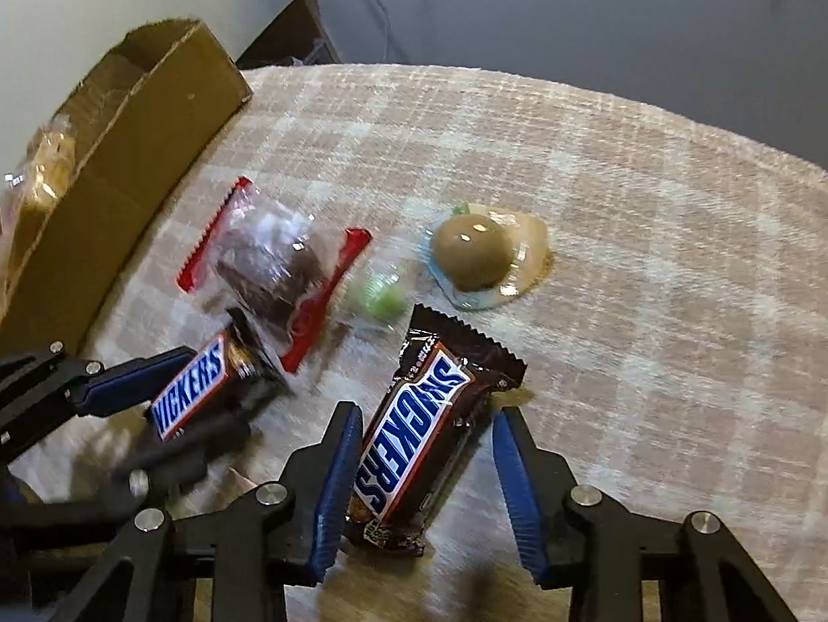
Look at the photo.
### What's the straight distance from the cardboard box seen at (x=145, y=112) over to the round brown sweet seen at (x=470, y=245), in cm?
From the cardboard box seen at (x=145, y=112) to the round brown sweet seen at (x=470, y=245) it is 18.2 centimetres.

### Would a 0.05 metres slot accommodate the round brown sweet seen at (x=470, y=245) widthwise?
yes

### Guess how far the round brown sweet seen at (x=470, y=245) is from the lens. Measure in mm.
The round brown sweet seen at (x=470, y=245) is at a depth of 138 millimetres.

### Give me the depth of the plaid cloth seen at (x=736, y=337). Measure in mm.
The plaid cloth seen at (x=736, y=337) is at a depth of 119 millimetres.

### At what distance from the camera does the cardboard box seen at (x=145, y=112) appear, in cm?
The camera is separated from the cardboard box seen at (x=145, y=112) by 16.2 centimetres.

